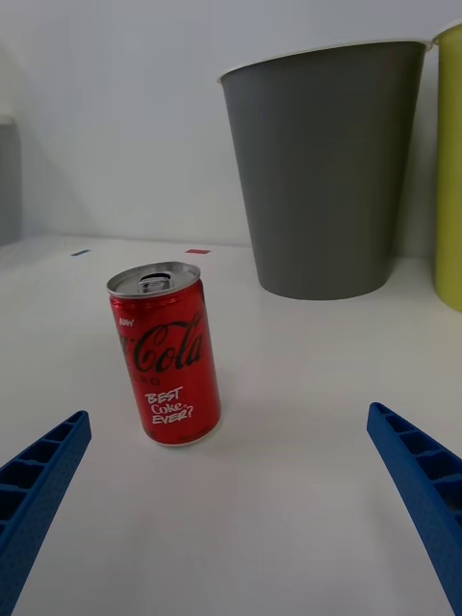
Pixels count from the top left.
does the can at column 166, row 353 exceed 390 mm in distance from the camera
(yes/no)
no
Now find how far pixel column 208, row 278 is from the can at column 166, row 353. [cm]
approximately 32.0 cm
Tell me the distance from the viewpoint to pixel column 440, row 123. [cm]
approximately 31.9 cm
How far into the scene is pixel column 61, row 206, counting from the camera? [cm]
approximately 85.9 cm
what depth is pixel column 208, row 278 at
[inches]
approximately 20.2 in
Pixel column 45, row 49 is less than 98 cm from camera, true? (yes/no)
yes
